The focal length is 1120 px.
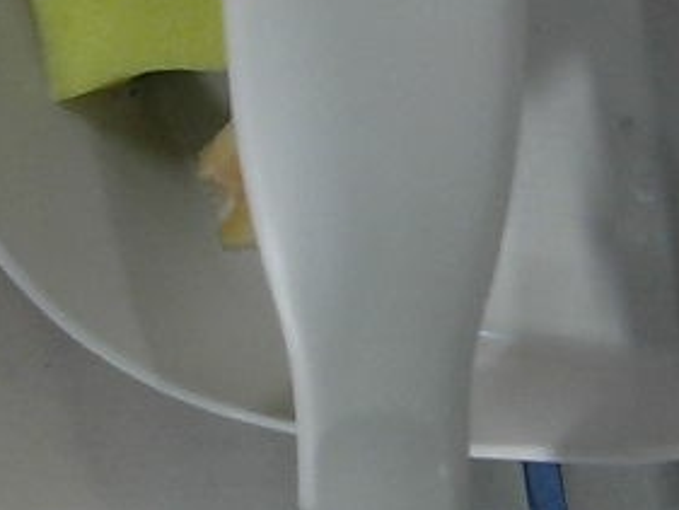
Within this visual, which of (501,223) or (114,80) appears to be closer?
(501,223)

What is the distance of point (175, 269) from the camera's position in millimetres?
242

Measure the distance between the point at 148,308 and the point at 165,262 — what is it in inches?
0.52

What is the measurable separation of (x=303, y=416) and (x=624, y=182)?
0.123 meters

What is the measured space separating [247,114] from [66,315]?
105mm

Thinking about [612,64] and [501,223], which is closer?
[501,223]

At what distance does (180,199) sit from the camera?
0.253 m

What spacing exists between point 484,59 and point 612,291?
0.433ft

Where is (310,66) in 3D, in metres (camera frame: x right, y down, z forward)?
(-0.003, -0.021, 0.123)

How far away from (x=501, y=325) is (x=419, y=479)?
12.6 centimetres

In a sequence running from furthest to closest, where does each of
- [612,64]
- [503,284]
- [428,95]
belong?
[503,284]
[612,64]
[428,95]

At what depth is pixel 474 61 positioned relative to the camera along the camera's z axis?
0.121 metres

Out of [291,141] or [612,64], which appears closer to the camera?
[291,141]

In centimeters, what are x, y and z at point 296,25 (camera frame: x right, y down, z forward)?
(-0.5, -2.6, 12.3)

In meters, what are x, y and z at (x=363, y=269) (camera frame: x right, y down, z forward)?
(0.003, 0.002, 0.129)

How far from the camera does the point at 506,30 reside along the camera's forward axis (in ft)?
0.401

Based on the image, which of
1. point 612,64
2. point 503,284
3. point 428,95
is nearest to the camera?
point 428,95

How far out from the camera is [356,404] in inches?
5.21

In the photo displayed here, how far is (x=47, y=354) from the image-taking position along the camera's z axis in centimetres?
32.9

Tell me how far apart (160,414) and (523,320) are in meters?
0.113

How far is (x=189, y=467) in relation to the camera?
314 mm

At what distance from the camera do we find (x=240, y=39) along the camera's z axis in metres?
0.129

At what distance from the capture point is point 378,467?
134 mm
